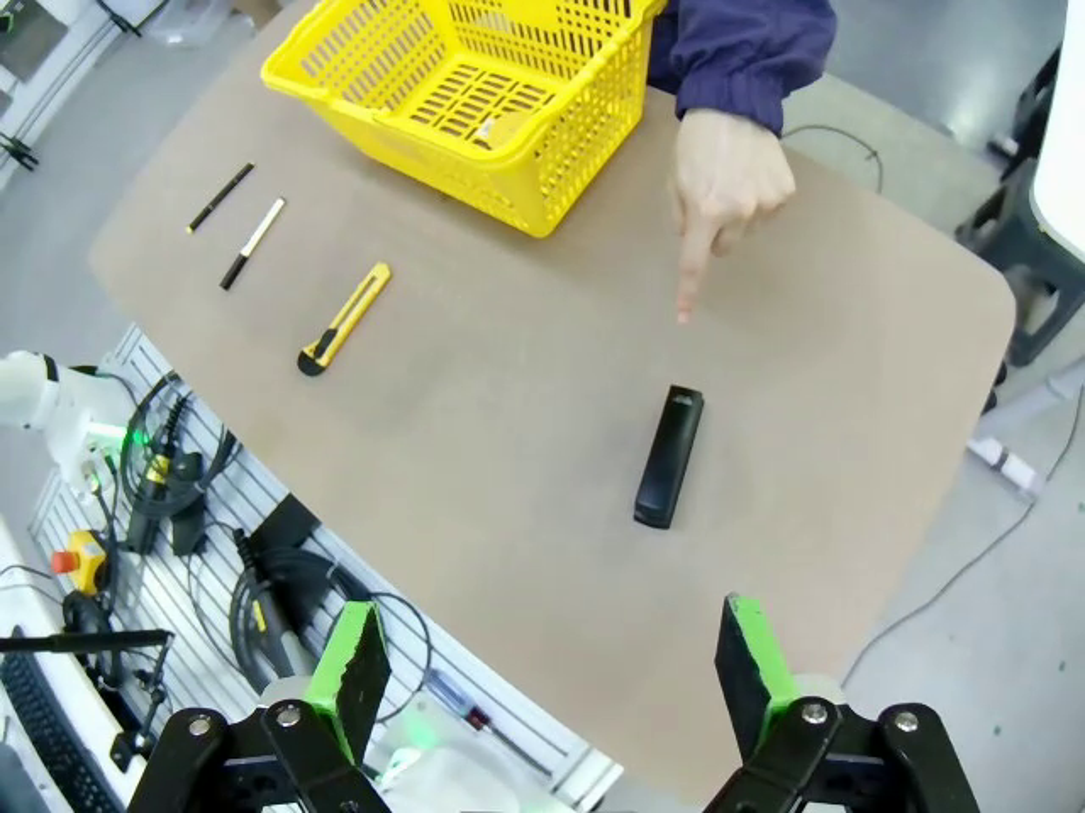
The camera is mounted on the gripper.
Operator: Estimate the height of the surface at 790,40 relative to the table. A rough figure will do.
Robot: 20 cm
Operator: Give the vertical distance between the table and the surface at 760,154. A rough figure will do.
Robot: 16 cm
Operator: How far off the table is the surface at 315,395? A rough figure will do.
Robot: 0 cm
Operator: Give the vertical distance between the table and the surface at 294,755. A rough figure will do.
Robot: 45 cm
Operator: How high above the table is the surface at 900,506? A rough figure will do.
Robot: 0 cm
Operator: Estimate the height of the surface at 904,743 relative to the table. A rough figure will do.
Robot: 44 cm
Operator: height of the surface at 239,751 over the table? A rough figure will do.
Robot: 45 cm
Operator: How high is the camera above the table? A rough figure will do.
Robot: 53 cm
